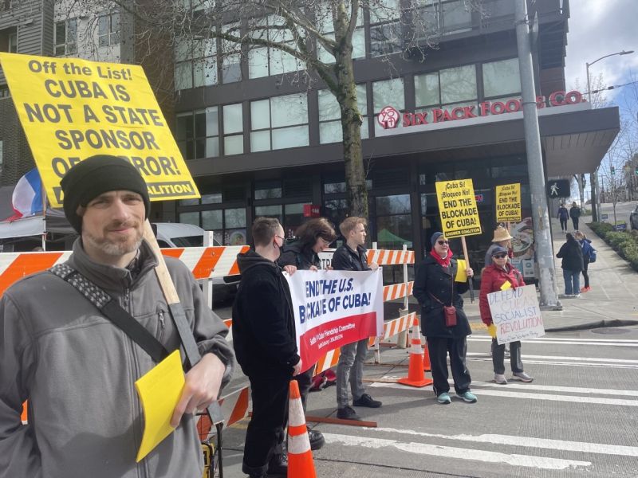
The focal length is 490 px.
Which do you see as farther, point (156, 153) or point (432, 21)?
point (432, 21)

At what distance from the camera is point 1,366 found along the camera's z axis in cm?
150

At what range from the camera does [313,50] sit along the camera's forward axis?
1527 centimetres

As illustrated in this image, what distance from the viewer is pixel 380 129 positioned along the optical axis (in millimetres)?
17375

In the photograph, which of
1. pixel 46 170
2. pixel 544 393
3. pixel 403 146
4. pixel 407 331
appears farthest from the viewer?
pixel 403 146

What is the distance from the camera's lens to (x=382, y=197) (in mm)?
19469

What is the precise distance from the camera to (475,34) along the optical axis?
16453 mm

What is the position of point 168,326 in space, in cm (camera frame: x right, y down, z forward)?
(-54, 31, 177)

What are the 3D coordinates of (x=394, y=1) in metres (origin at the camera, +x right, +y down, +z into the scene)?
(2.70, -8.50, 17.72)

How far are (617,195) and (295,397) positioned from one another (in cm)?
6503

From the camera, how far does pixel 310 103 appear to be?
1912cm

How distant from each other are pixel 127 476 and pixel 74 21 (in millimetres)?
25705

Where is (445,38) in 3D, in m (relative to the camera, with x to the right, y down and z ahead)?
(4.30, -6.83, 16.83)

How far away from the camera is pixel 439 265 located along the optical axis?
5.86 meters

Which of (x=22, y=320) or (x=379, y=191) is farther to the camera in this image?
(x=379, y=191)

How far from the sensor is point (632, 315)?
1133 cm

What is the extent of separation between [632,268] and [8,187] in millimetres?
26922

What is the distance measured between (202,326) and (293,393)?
178 centimetres

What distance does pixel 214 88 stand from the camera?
20.9 metres

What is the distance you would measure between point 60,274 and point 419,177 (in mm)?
18006

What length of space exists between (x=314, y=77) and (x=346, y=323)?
15.1 meters

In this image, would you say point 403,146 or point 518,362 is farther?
point 403,146

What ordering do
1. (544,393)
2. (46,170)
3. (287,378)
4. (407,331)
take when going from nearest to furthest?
(46,170) < (287,378) < (544,393) < (407,331)
